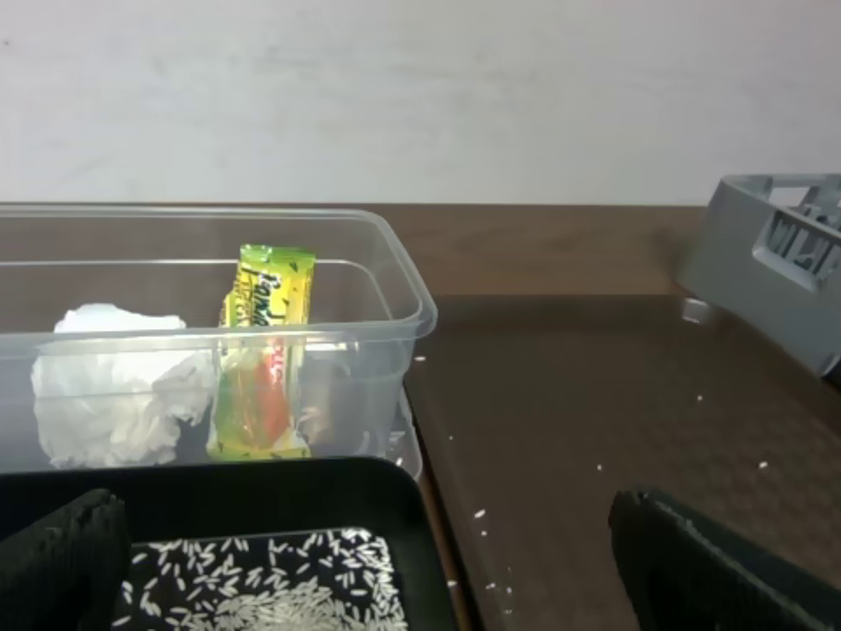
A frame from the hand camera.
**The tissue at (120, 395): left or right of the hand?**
Left.

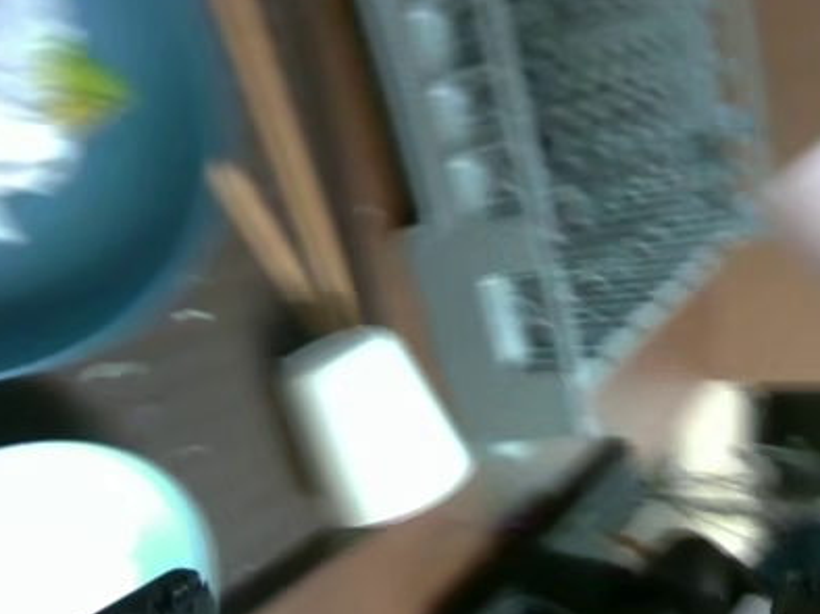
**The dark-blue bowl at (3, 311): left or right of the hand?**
Left.

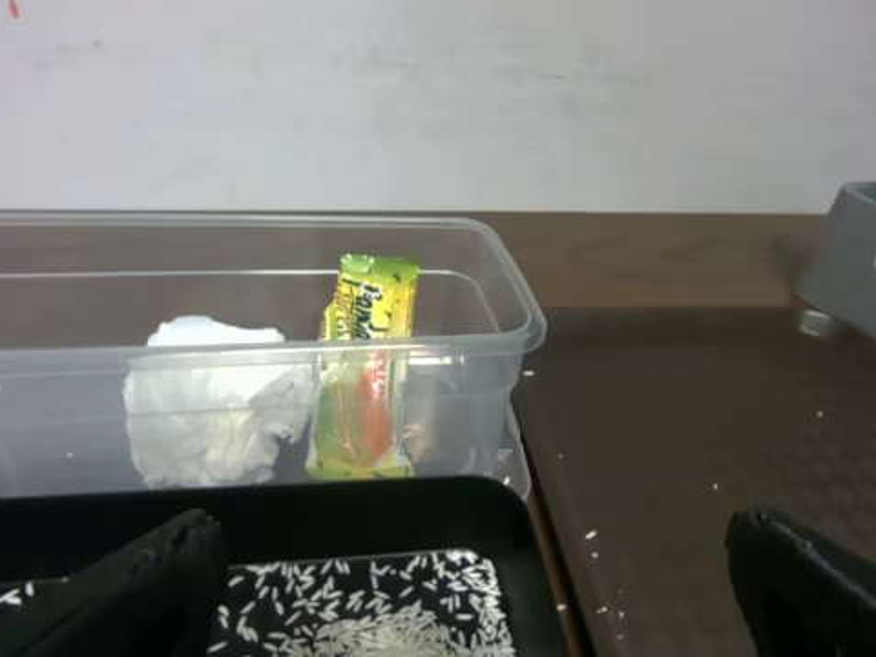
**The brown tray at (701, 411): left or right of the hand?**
Right.

